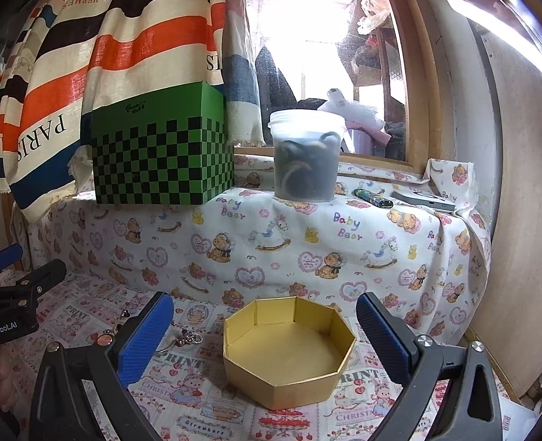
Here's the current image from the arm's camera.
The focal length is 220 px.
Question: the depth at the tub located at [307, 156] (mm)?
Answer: 234 millimetres

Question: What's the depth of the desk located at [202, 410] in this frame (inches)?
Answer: 4.8 inches

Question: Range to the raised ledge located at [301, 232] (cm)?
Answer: 24.0 centimetres

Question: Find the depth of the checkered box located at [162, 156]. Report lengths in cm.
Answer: 20.8 centimetres

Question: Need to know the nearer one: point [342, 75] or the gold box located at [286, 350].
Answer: the gold box located at [286, 350]

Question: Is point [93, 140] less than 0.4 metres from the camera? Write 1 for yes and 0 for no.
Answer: 1

